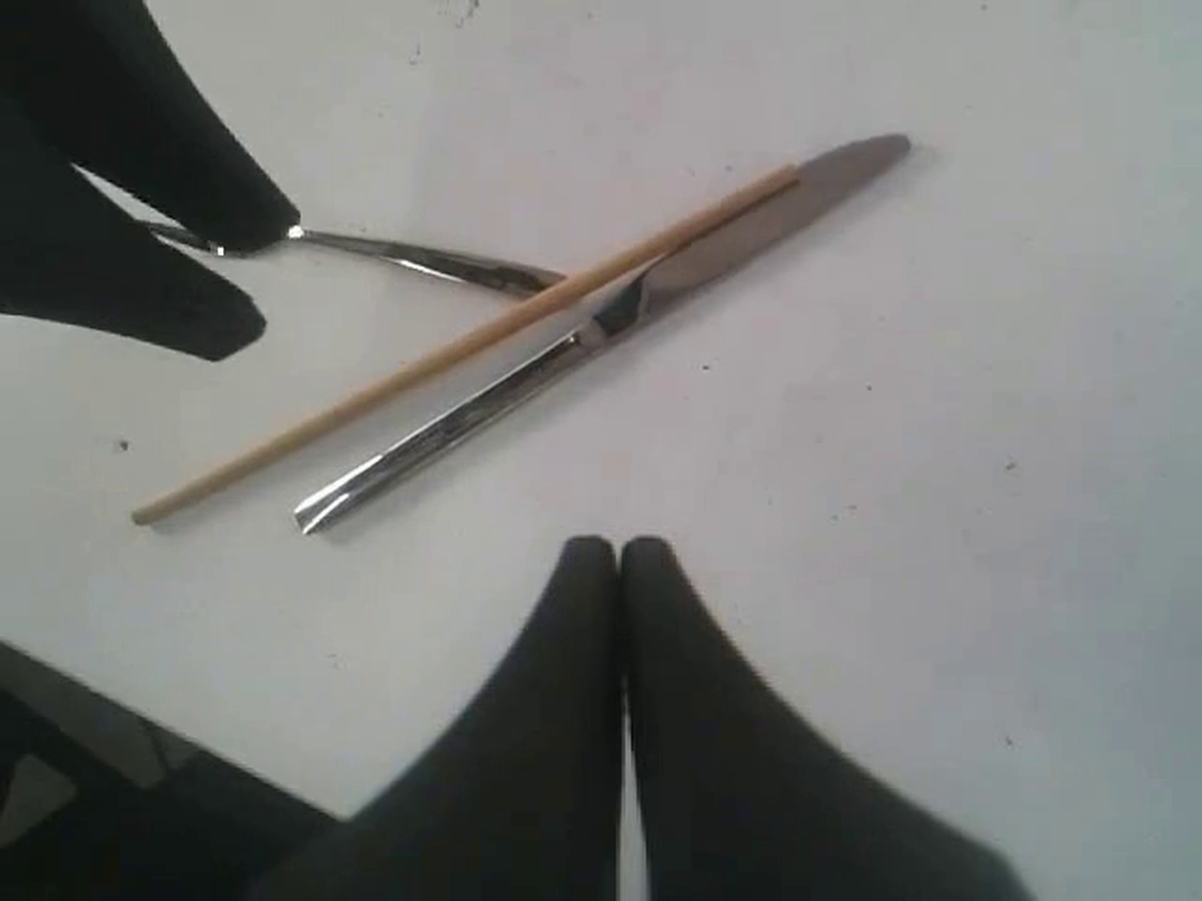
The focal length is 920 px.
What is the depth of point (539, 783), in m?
0.069
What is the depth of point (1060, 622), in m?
0.229
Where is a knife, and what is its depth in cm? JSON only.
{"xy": [829, 179], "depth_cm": 26.2}
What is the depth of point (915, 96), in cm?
26.1
